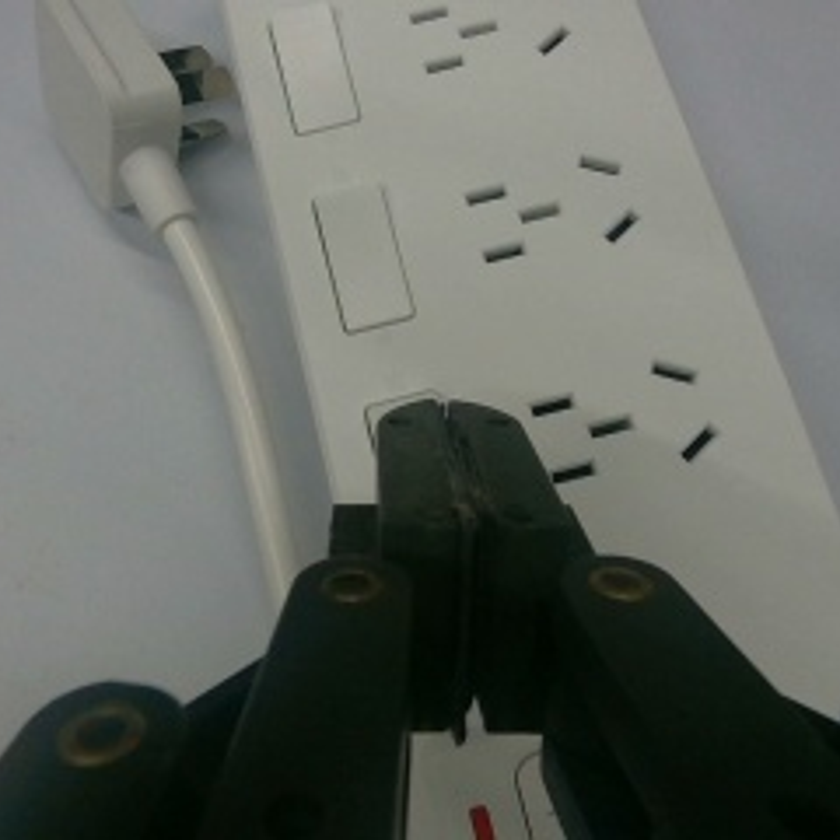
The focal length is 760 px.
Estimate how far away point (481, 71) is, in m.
0.154
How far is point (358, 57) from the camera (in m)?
0.157
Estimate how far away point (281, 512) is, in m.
0.145
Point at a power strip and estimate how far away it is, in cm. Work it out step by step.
Pixel: (516, 274)
Opposite edges: (323, 438), (744, 275)
Span in pixels = sqrt((744 - 323)**2 + (438 - 275)**2) = 451 px
Real span ~ 8.3 cm
Distance from the camera = focal length * real span / span in pixels = 760 * 8.3 / 451 = 14.0 cm
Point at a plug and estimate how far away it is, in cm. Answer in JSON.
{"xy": [124, 85], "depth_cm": 14.7}
